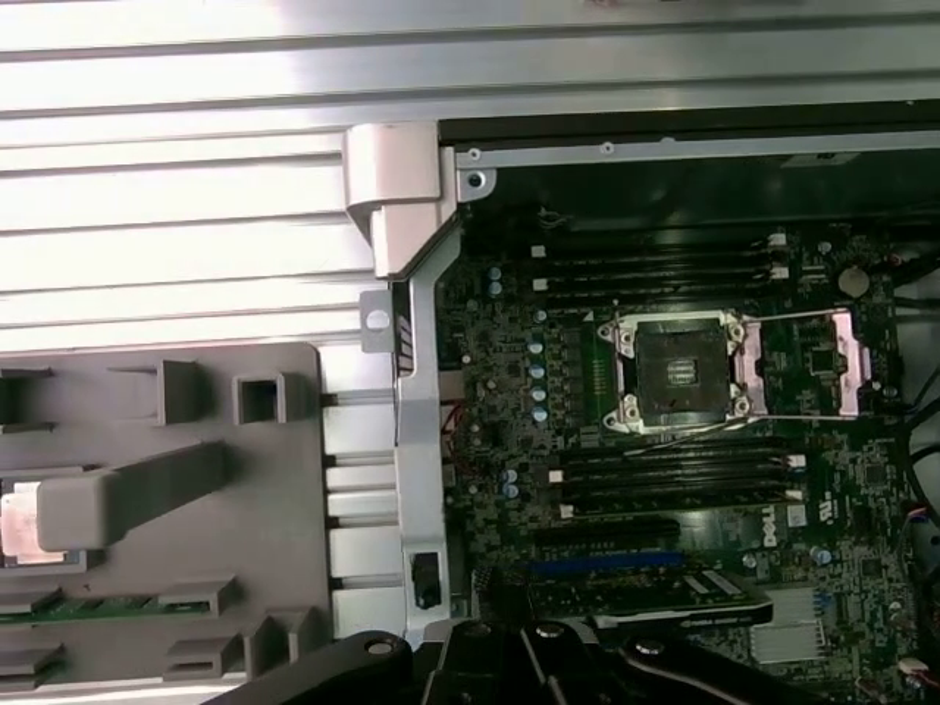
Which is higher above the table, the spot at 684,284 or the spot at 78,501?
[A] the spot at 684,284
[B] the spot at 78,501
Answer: B
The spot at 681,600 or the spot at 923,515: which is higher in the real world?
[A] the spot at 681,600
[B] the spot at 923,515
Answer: A
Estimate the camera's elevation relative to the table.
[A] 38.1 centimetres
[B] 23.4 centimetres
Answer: A
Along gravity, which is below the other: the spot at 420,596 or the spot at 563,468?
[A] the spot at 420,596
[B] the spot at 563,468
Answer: B
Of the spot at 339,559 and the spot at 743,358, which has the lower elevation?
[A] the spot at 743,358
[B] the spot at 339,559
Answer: B
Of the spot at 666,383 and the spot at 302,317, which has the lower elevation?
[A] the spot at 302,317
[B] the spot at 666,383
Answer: A
